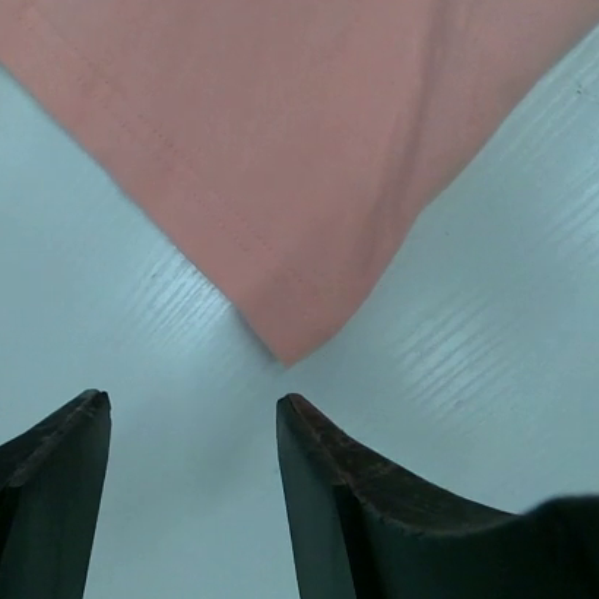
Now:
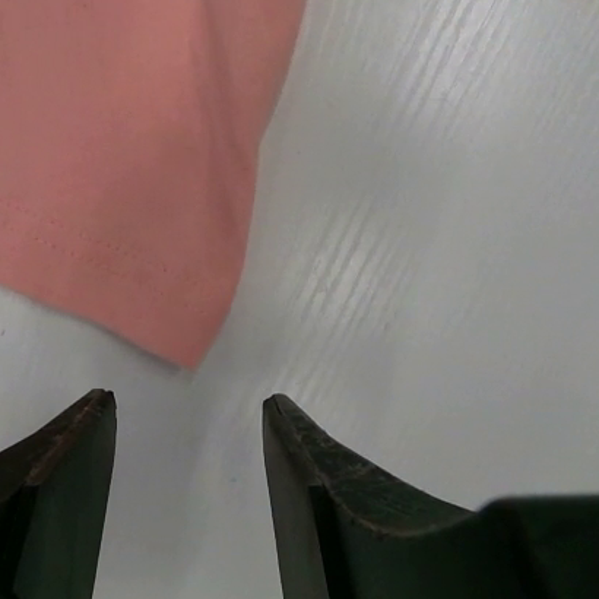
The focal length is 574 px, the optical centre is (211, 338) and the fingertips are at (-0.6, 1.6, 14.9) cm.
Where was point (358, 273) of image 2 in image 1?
[453, 350]
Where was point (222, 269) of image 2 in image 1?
[345, 298]
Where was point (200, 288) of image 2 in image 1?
[321, 306]
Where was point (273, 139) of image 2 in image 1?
[429, 215]
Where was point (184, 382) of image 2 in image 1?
[275, 374]
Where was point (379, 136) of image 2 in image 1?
[519, 248]
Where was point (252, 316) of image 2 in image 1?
[352, 345]
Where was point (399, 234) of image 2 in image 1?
[502, 333]
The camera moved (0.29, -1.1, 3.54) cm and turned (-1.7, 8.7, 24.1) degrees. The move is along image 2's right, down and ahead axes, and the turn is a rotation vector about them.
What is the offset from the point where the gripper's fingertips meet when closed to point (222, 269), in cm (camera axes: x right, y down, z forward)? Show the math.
In image 1: (345, 298)
Lens distortion: small
With the camera's turn undone = (345, 298) rotated by (1.7, -8.7, -24.1) degrees = (228, 250)
Disparity in y = 250 − 269 = -19 px
Pixels from centre = 250 − 338 = -88 px
Depth = (focal length × move down − pixels from centre × move ahead) ÷ disparity = (574 × (-1.1) − (-88) × 3.54) ÷ (-19) = (-631.4 − (-311.52)) ÷ (-19) = -319.88 ÷ (-19) = 16.8 cm
Right of the camera = (x − centre x) × depth ÷ focal length = (222 − 211) × 16.8 ÷ 574 = 0.3 cm
Down from the camera = (y − centre y) × depth ÷ focal length = (269 − 338) × 16.8 ÷ 574 = -2.0 cm
Offset = (right, down, depth) − fingertips = (0.3, -2.0, 16.8) − (-0.6, 1.6, 14.9) = (0.9, -3.6, 1.9) cm
Would closing now pinch that exact spot? no
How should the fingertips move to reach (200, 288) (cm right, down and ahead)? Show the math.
In image 1: (321, 306)
Lens distortion: small
With the camera's turn undone = (321, 306) rotated by (1.7, -8.7, -24.1) degrees = (209, 266)
Disparity in y = 266 − 288 = -22 px
Pixels from centre = 266 − 338 = -72 px
Depth = (focal length × move down − pixels from centre × move ahead) ÷ disparity = (574 × (-1.1) − (-72) × 3.54) ÷ (-22) = (-631.4 − (-254.88)) ÷ (-22) = -376.52 ÷ (-22) = 17.1 cm
Right of the camera = (x − centre x) × depth ÷ focal length = (200 − 211) × 17.1 ÷ 574 = -0.3 cm
Down from the camera = (y − centre y) × depth ÷ focal length = (288 − 338) × 17.1 ÷ 574 = -1.5 cm
Offset = (right, down, depth) − fingertips = (-0.3, -1.5, 17.1) − (-0.6, 1.6, 14.9) = (0.3, -3.1, 2.2) cm
Would closing now pinch that exact spot? no
